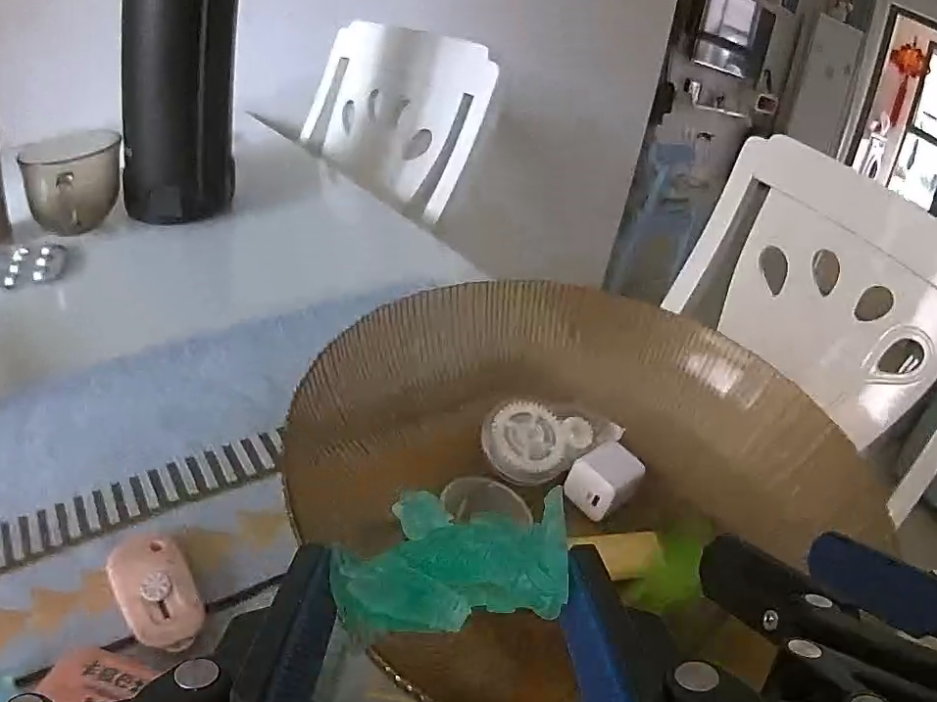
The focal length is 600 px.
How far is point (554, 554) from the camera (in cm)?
11.1
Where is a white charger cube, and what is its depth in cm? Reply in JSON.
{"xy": [604, 482], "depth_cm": 27.9}
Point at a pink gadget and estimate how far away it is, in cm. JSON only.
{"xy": [156, 589], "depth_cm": 21.5}
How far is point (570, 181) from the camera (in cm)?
143.9
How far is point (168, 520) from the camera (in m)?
0.255
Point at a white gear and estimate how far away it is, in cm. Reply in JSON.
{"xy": [523, 438], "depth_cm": 30.6}
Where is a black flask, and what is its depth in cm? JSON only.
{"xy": [185, 26], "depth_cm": 37.7}
